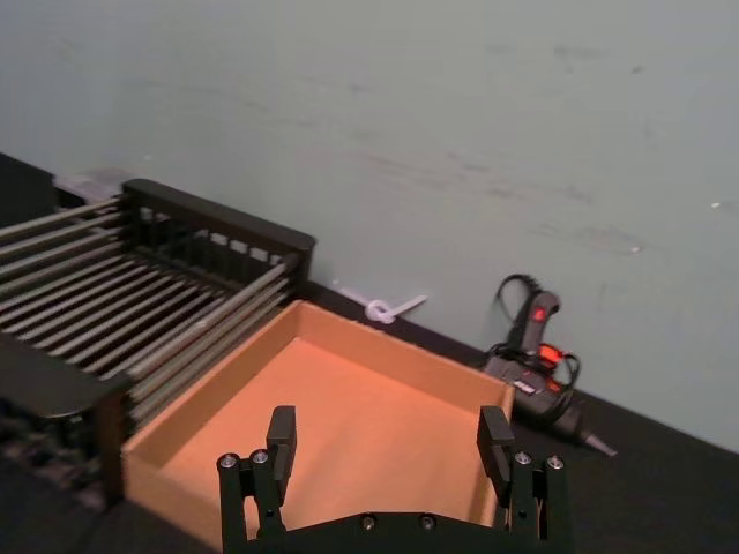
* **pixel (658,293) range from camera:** 0.381 meters
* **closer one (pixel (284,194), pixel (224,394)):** pixel (224,394)
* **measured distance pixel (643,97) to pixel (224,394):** 0.380 meters
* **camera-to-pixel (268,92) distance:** 0.471 meters
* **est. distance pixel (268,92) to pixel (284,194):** 0.106 meters
